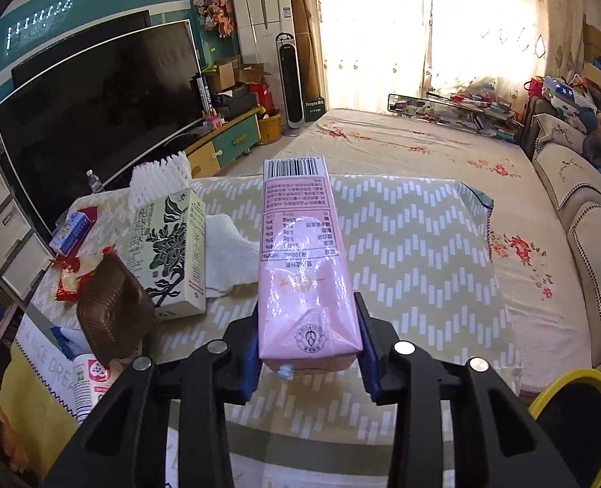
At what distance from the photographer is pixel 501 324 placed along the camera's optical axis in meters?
0.14

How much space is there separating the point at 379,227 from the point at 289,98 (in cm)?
219.4

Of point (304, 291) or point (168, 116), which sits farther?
point (168, 116)

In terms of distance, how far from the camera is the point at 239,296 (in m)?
0.20

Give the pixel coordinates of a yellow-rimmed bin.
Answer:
[577, 413]

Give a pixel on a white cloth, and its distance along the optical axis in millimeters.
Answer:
(233, 252), 208 millimeters

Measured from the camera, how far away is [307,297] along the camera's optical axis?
97mm

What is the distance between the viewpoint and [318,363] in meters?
0.09

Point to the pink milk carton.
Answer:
(302, 265)

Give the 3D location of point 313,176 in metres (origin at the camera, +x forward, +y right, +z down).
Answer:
(0.141, 0.007, -0.038)

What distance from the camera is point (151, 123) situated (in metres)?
1.34

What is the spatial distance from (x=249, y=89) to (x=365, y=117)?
98.7 cm

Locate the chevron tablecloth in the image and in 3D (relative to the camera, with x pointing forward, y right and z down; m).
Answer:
(415, 256), at (0.199, 0.097, 0.011)

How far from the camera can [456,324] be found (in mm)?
158

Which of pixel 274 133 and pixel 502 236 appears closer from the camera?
pixel 502 236

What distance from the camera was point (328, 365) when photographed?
0.314 feet

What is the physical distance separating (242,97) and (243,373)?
2.05 metres

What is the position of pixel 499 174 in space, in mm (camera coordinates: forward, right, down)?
(1158, 1215, -421)

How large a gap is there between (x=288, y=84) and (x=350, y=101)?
748mm

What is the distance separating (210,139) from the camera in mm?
1508

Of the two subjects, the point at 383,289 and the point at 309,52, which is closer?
the point at 383,289
